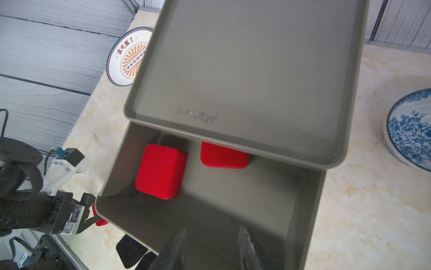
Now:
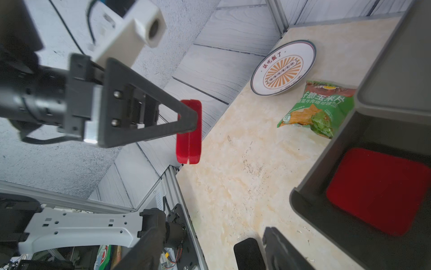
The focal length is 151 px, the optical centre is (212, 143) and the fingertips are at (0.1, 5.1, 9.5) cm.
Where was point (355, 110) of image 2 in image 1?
[132, 119]
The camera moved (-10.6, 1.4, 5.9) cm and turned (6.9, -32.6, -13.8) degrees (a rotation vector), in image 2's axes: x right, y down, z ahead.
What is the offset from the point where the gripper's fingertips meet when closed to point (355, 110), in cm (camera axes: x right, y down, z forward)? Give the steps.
Match in image 1: (132, 119)
Lens distortion: small
Corrected for the turn = (132, 119) rotated by (-6.9, 32.6, 13.8) degrees = (229, 133)
Shift in x = 229 - 355 = -126 px
Pixels from centre = 229 - 212 = 17 px
Depth = (focal length × move right - pixels from centre × move ahead) / shift = (151 × (-10.6) - 17 × 5.9) / (-126) = (-1600.6 - 100.3) / (-126) = -1700.9 / (-126) = 13.5 cm
Right of the camera ≈ 12.8 cm
Down from the camera ≈ -2.8 cm
Offset = (right, down, depth) - fingertips = (12.8, -2.8, 13.5) - (0.1, 5.1, 9.5) = (12.7, -7.9, 4.0) cm
Between the fingers? no
